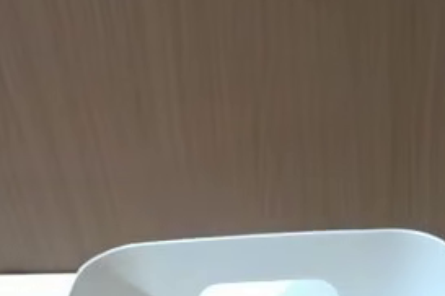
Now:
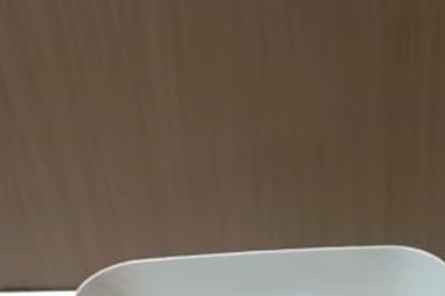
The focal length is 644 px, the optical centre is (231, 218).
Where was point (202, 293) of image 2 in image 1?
[203, 277]
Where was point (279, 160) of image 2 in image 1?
[281, 140]
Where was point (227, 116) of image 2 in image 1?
[228, 95]
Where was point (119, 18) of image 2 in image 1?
out of view
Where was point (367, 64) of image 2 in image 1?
[372, 42]
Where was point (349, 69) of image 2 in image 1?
[353, 47]
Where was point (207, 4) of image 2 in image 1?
out of view
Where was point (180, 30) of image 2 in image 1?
[179, 6]
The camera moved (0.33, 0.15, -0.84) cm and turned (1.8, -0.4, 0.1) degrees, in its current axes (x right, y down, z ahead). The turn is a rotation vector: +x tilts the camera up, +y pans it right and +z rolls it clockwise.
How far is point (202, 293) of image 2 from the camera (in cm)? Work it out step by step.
Match in image 1: (203, 277)
Lens distortion: small
With the camera's turn undone = (203, 277) rotated by (-1.8, 0.4, -0.1) degrees = (208, 297)
Shift in x = 208 − 202 = 6 px, too small to triangulate
Depth ≈ 35.5 cm
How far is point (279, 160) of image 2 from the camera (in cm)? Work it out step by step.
Match in image 1: (281, 140)
Lens distortion: small
With the camera's turn undone = (281, 140) rotated by (-1.8, 0.4, -0.1) degrees = (285, 160)
Shift in x = 285 − 279 = 6 px, too small to triangulate
Depth ≈ 46.9 cm
